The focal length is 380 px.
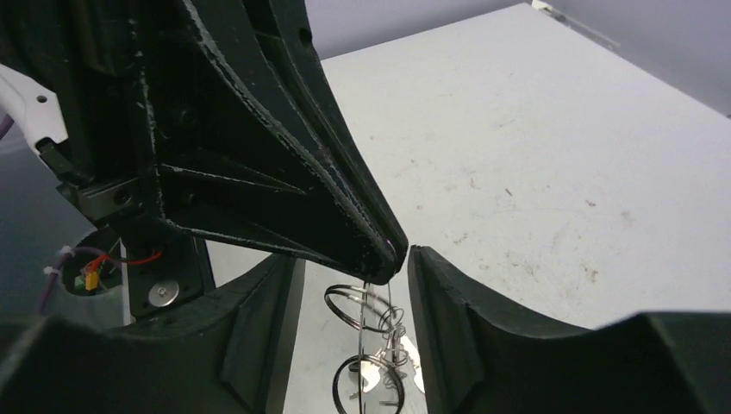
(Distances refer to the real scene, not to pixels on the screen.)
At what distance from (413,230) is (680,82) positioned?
1.694 ft

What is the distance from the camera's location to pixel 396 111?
21.95 inches

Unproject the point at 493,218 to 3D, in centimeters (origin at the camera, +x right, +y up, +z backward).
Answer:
(14.8, -1.4, -42.3)

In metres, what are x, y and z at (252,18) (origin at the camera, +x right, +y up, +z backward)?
(-0.033, 0.056, -0.111)

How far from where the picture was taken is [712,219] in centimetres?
40.9

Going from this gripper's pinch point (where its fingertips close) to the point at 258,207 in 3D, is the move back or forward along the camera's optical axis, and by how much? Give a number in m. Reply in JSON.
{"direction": "back", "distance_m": 0.026}

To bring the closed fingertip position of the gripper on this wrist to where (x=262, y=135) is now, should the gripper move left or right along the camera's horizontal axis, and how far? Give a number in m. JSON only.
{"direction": "left", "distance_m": 0.026}

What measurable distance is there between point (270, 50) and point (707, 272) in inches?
18.35

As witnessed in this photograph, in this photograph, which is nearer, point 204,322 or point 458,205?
point 204,322

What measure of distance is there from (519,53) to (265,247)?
662 millimetres

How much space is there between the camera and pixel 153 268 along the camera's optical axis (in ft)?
1.285

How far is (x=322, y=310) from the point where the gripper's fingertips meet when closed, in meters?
0.232

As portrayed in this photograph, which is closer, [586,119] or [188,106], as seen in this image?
[188,106]

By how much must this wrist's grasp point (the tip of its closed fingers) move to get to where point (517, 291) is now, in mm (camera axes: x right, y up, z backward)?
(155, -66, -216)

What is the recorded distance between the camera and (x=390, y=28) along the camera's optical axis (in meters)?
0.704

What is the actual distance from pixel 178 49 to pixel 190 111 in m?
0.018

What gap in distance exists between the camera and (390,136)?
1.712ft

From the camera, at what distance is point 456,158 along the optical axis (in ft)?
1.603

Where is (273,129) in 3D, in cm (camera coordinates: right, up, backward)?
(-2.4, 2.1, -10.1)

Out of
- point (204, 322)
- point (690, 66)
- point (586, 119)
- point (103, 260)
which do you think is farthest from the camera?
point (690, 66)

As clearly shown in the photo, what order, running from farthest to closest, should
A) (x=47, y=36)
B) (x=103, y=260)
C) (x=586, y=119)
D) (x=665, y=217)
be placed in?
(x=586, y=119) → (x=665, y=217) → (x=103, y=260) → (x=47, y=36)

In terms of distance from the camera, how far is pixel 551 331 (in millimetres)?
64

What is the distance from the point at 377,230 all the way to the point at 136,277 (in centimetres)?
36.8

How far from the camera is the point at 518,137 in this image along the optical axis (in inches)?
19.97

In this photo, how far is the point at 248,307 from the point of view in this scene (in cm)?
9.3

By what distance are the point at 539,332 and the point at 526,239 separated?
372mm

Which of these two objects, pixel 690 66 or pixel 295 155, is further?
pixel 690 66
